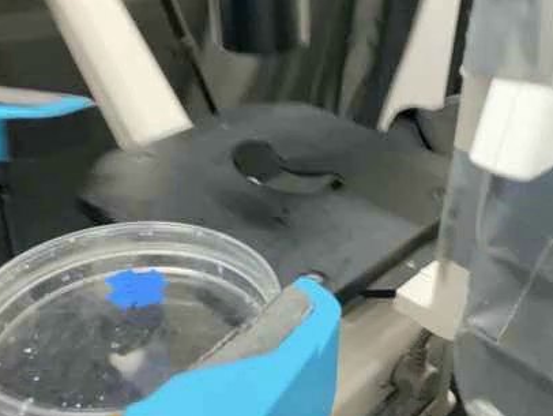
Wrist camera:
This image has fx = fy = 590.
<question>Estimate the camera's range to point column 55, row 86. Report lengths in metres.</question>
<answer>0.936</answer>
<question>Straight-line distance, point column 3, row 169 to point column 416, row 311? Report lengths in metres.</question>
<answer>0.837</answer>
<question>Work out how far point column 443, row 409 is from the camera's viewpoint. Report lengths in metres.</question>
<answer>0.366</answer>
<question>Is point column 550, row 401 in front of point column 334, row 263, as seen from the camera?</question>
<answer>Yes</answer>
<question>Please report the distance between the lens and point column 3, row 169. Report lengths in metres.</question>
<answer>0.943</answer>
